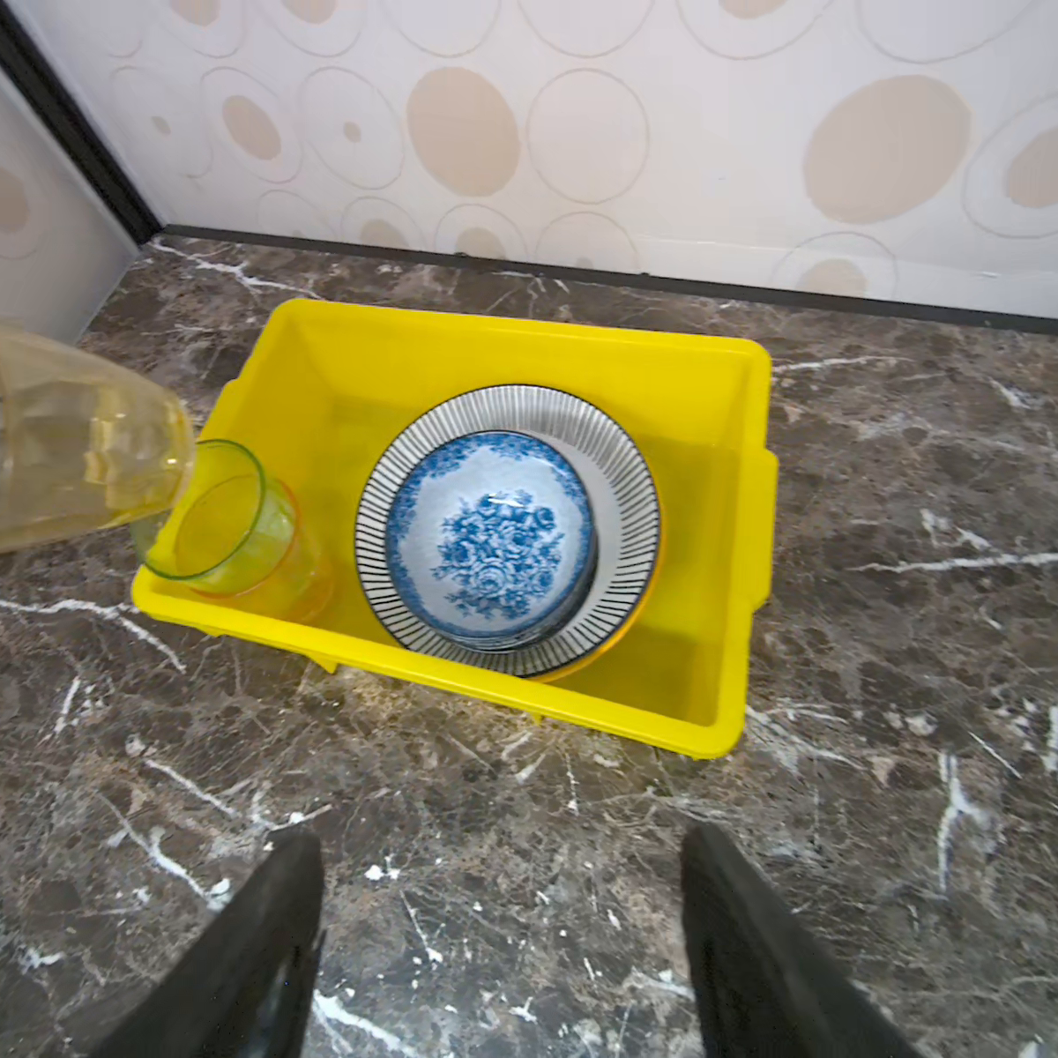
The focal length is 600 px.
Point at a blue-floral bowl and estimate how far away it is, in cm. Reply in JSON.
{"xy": [488, 523], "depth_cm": 37.4}
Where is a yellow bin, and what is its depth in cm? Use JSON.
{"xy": [347, 368], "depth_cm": 50.2}
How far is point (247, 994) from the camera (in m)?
0.07
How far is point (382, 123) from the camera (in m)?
0.54
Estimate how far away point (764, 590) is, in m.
0.31
